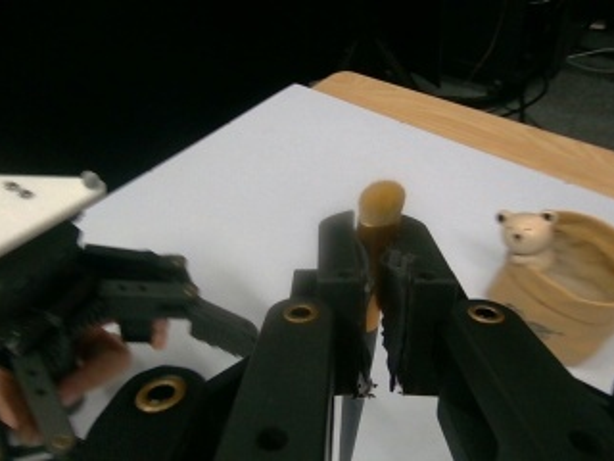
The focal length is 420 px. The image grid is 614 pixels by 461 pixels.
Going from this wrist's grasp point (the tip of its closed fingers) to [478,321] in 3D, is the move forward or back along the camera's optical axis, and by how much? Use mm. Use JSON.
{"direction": "back", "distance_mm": 46}

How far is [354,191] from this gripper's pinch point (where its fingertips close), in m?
0.33

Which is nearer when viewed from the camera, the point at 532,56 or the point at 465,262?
the point at 465,262

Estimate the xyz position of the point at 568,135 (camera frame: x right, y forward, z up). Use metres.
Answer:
(0.872, 1.338, 0.316)

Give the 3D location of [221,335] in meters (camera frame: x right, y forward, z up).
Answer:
(-0.043, 0.213, -0.053)

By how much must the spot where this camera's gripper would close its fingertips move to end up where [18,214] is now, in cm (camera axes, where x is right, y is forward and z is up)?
(-12.7, 5.6, 1.3)

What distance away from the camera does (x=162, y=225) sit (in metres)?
0.45

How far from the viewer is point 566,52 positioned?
160.8 centimetres

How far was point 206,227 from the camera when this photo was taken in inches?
17.18

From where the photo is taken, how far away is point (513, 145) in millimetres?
467

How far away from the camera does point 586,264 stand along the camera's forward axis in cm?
27.6

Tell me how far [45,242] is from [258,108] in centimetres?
43.8

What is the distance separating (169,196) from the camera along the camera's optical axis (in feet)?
1.59

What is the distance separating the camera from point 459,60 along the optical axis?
155.1 cm

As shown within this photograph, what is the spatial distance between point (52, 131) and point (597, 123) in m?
1.60

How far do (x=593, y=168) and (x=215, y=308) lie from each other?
413mm

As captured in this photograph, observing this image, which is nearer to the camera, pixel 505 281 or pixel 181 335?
pixel 505 281

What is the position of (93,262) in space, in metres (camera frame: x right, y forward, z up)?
(-0.110, 0.220, -0.016)

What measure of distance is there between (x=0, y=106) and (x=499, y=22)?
143.1 centimetres

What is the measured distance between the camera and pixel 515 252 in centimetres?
24.3

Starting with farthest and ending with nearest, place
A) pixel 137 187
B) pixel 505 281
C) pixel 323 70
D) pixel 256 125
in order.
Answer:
pixel 323 70, pixel 256 125, pixel 137 187, pixel 505 281

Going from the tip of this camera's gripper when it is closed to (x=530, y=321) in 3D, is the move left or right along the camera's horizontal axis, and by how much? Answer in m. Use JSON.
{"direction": "right", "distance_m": 0.129}

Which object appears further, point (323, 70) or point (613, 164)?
point (323, 70)

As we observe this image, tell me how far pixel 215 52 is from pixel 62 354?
1.16m

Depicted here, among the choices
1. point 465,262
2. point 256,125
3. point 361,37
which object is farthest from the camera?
point 361,37

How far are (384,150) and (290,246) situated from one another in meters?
0.17

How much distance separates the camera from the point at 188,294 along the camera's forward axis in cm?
21.7
